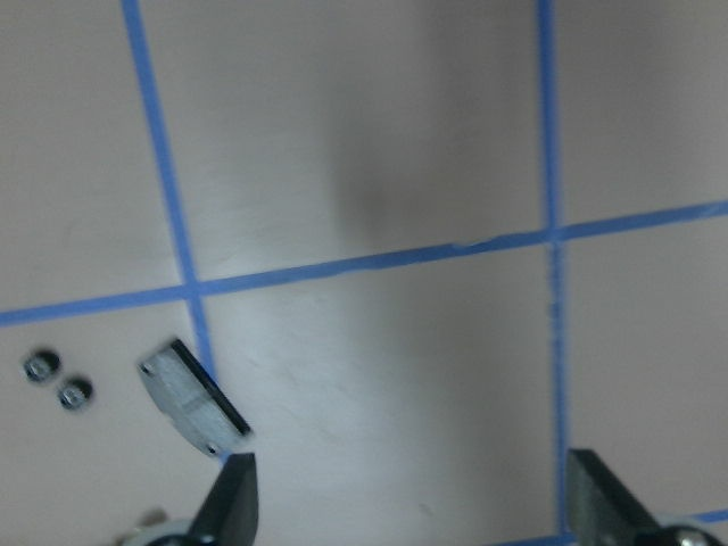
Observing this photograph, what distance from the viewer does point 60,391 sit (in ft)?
1.184

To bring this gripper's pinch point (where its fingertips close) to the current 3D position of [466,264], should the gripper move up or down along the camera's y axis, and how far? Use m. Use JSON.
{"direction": "up", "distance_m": 0.065}

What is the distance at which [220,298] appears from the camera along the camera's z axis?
1.153 feet

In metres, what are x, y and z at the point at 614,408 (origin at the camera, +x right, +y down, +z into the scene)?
(0.179, 0.097, 0.380)

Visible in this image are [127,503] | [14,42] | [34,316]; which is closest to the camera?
[14,42]

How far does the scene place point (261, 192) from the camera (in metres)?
0.337

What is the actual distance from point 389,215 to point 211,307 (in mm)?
134

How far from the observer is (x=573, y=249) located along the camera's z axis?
35.2 cm

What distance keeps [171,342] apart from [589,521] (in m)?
0.291

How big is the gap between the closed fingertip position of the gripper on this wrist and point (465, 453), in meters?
0.243

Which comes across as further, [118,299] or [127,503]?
[127,503]

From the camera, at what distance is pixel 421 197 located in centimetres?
34.1

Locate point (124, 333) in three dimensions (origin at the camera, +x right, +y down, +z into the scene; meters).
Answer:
(-0.163, 0.040, 0.355)

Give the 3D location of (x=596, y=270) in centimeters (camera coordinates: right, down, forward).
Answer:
(15.5, -0.3, 35.6)

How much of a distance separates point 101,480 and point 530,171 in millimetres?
368

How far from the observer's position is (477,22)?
31.7 cm

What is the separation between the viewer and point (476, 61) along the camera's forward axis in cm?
32.2

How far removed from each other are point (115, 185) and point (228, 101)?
0.293 feet

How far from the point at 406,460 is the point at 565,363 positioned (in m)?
0.133

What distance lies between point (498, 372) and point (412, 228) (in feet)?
0.395

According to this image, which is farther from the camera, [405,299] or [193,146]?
[405,299]

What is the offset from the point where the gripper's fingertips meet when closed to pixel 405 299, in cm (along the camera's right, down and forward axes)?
(1.4, -4.1, 19.6)

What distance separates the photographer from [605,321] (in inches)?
14.36

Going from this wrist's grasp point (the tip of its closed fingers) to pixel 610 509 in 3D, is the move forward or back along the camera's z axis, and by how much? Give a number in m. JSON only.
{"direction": "back", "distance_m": 0.042}

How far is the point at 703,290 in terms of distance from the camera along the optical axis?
36.2cm

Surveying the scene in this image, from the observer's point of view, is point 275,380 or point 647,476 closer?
point 275,380

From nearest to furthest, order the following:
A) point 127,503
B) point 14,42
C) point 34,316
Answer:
point 14,42
point 34,316
point 127,503
